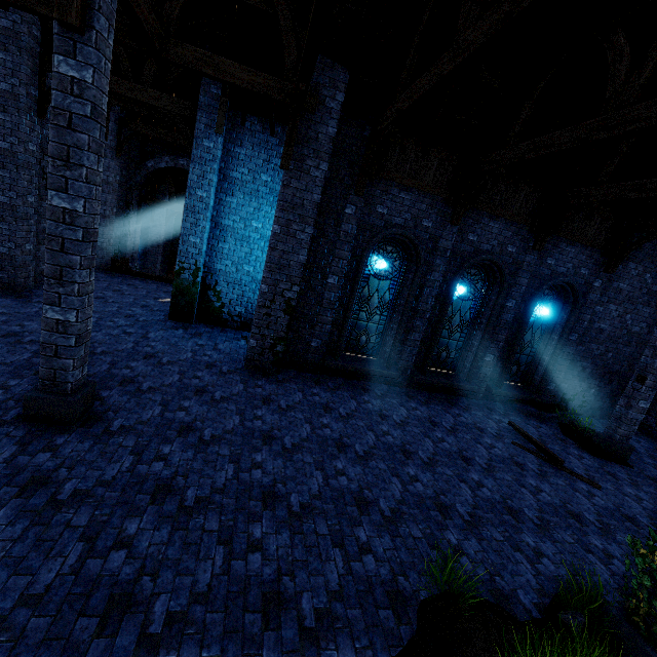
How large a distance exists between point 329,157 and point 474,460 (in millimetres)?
7970

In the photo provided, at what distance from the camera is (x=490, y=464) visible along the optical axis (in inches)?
297

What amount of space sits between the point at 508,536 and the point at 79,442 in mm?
7025

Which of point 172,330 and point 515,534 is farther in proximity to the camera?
point 172,330

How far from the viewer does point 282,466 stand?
5691 mm

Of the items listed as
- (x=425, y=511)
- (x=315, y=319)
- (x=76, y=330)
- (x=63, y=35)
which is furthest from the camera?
(x=315, y=319)

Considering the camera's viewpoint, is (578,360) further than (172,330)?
Yes

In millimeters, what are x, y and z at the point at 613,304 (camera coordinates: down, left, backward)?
(-853, -10068, -11609)

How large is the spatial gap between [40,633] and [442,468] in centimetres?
635

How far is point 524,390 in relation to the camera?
11.9 meters

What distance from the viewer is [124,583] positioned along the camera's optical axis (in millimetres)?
3377

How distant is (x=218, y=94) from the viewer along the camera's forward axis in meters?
9.93

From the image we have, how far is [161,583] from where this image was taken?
346cm

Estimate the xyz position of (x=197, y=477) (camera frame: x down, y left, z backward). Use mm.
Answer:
(2259, 1980, -4969)

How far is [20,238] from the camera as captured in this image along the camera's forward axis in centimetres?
1002

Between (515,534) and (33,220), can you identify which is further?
(33,220)

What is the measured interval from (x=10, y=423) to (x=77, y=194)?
366 cm

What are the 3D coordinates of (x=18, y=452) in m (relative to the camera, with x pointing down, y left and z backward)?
(1.73, 4.34, -4.60)

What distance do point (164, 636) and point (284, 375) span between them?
21.6 feet

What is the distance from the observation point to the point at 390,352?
10297 mm

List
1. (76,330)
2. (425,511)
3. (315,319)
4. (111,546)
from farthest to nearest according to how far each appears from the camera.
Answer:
(315,319) > (425,511) > (76,330) > (111,546)

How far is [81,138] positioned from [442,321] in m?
9.27

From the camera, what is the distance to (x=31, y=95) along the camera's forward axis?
9367 mm
